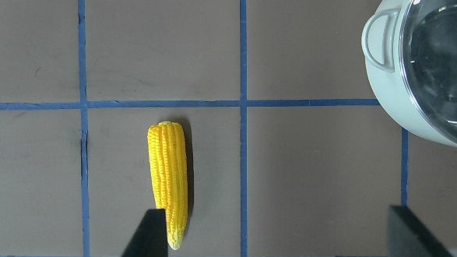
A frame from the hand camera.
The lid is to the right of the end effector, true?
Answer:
Yes
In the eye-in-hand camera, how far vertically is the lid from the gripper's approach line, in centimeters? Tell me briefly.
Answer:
Estimate: 9.2 cm up.
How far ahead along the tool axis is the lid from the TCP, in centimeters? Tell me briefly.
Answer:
That'd be 34.7 cm.
